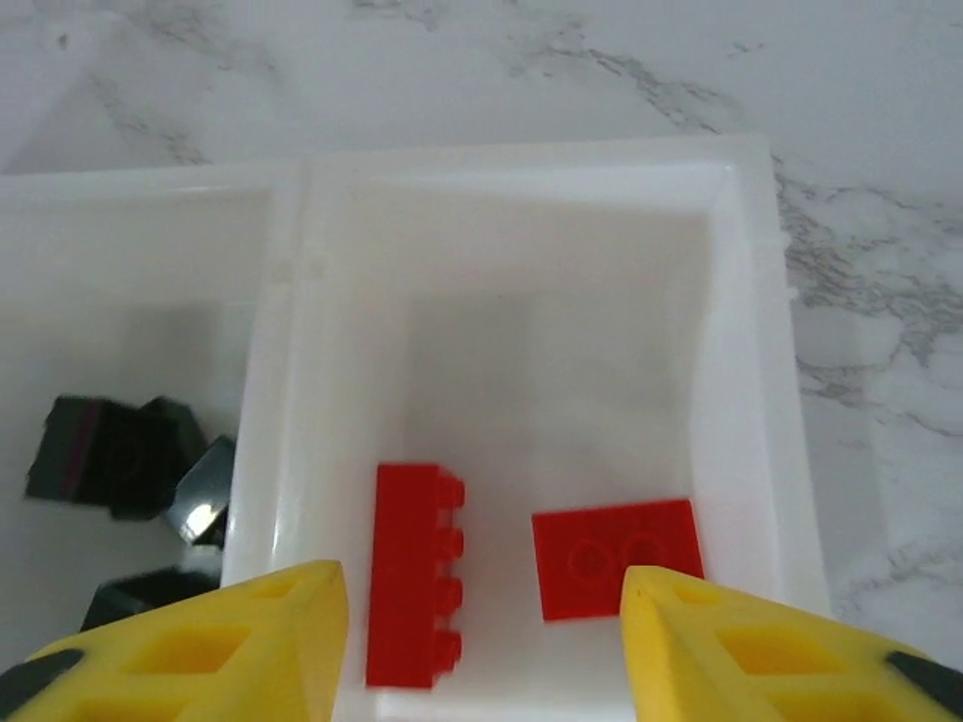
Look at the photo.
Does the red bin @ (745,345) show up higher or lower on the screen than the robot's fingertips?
In the frame, the red bin @ (745,345) appears higher than the robot's fingertips.
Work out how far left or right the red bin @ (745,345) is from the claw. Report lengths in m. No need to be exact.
Looks like 0.06 metres right.
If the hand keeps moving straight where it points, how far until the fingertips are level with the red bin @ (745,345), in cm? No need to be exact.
6 centimetres from the fingertips.
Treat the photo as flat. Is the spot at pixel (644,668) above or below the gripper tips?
In the photo, the spot at pixel (644,668) is below the gripper tips.
